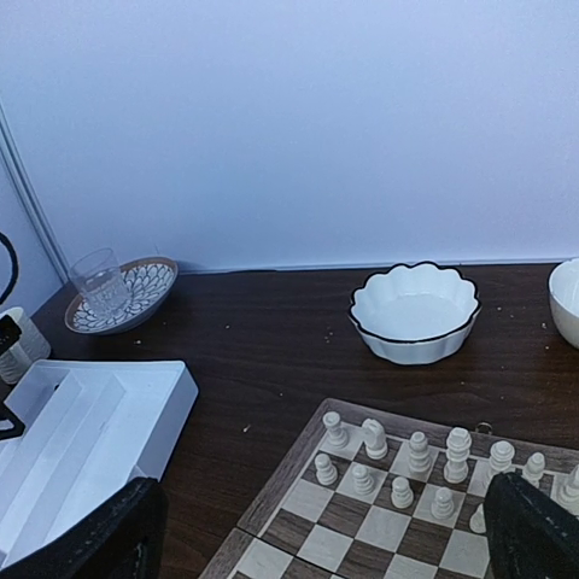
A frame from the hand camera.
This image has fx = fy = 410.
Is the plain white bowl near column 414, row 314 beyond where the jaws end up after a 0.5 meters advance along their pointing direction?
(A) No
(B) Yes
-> (A) No
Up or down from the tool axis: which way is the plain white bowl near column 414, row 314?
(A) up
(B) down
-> (B) down
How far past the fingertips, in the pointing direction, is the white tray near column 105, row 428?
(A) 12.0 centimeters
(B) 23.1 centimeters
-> (B) 23.1 centimeters
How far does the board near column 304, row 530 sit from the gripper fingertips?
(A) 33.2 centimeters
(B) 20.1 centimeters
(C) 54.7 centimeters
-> (B) 20.1 centimeters
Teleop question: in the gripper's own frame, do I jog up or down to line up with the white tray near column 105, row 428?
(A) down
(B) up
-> (A) down
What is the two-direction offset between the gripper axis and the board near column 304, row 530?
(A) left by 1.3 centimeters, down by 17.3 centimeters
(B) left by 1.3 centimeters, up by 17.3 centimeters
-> (A) left by 1.3 centimeters, down by 17.3 centimeters
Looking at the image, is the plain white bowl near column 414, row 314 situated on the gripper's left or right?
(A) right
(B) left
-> (A) right
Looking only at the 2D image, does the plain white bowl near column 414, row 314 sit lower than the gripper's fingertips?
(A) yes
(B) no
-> (B) no
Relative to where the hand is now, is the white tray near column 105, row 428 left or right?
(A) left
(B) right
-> (A) left
